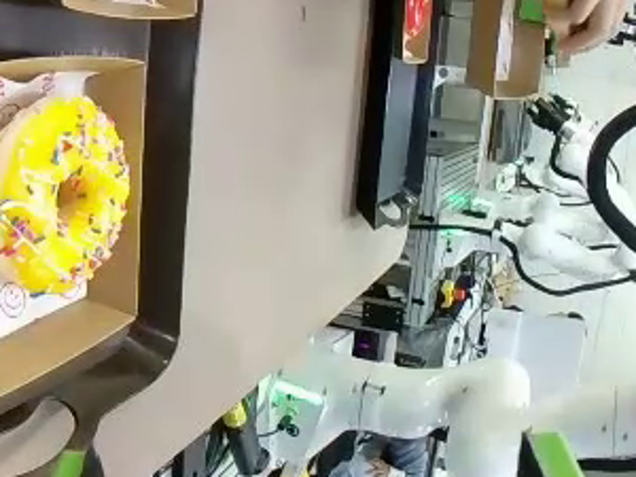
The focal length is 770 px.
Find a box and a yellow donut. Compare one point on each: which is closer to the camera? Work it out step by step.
Box: pixel (77, 331), depth: about 38.8 cm
Yellow donut: pixel (54, 189), depth: about 33.0 cm
Comparison: 33.0 < 38.8
Closer: yellow donut
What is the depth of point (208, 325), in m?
0.598
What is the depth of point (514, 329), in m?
2.815
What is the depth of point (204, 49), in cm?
53.0
